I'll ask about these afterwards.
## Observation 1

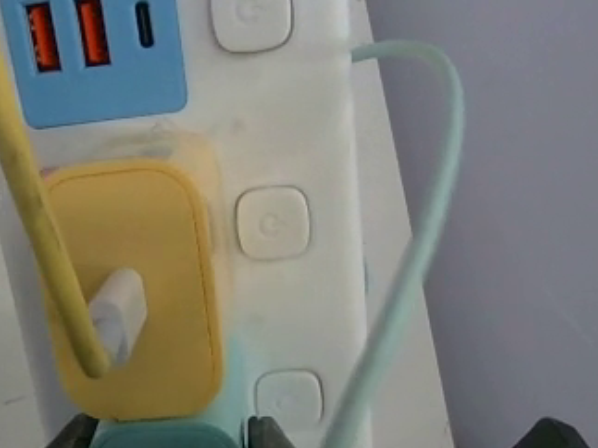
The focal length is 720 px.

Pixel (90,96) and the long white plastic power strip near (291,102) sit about four centimetres from each other.
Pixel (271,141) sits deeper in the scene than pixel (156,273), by three centimetres.
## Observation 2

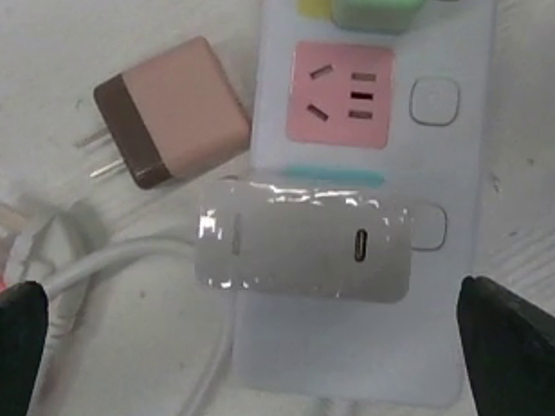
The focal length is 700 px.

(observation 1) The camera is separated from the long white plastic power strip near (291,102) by fourteen centimetres.
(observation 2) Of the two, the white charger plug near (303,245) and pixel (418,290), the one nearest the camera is the white charger plug near (303,245).
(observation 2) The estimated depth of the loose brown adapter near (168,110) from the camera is twenty-four centimetres.
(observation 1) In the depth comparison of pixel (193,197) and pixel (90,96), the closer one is pixel (193,197).
